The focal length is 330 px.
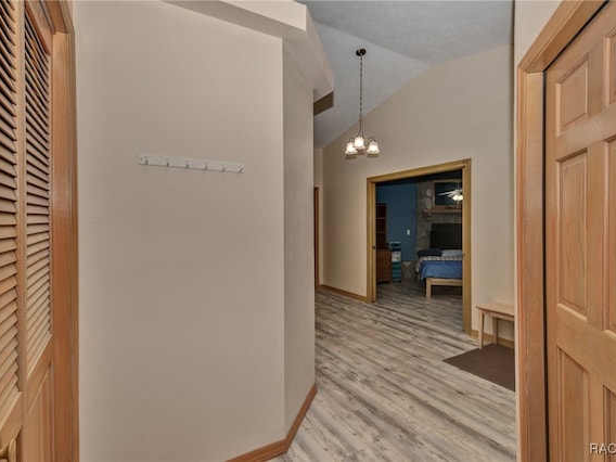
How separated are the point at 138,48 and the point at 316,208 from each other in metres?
5.01

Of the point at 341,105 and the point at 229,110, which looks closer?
the point at 229,110

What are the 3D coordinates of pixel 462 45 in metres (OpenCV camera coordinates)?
(1.67, -2.01, 3.45)

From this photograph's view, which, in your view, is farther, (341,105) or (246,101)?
(341,105)

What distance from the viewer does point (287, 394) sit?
200 centimetres

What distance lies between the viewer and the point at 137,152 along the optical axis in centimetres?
157

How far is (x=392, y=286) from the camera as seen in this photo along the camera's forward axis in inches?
264

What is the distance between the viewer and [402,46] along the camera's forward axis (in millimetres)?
3613

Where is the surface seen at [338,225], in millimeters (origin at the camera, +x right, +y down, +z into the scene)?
(580, -110, 6018)

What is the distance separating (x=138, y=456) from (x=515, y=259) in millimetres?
1999

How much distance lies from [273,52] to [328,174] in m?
4.48

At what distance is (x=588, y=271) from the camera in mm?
1070

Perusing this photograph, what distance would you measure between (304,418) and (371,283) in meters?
3.27

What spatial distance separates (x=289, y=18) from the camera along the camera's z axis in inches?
69.2

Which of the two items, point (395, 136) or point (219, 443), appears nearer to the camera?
point (219, 443)

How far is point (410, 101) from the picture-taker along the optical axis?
4.46 m

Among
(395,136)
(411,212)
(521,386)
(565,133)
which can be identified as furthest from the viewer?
(411,212)

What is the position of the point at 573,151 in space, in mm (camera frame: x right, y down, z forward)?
(966, -290, 1146)

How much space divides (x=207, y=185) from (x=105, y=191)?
444 mm

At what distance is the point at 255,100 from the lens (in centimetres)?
184

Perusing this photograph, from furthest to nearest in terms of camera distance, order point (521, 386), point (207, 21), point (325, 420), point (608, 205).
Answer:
1. point (325, 420)
2. point (207, 21)
3. point (521, 386)
4. point (608, 205)

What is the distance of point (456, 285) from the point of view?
5601 millimetres

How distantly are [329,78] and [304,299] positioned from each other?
5.47 ft
